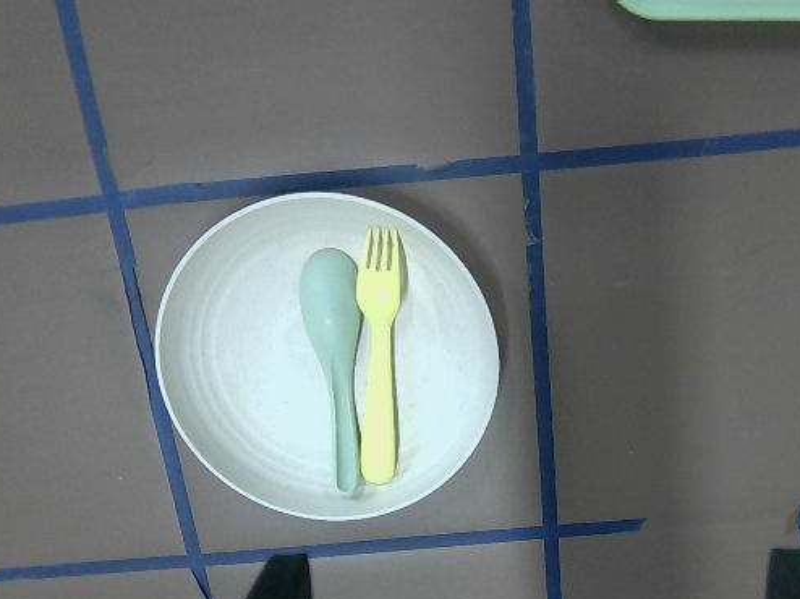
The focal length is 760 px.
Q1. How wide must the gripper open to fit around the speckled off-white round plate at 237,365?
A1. 19.7 cm

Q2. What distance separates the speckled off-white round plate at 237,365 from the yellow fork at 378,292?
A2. 10.3 cm

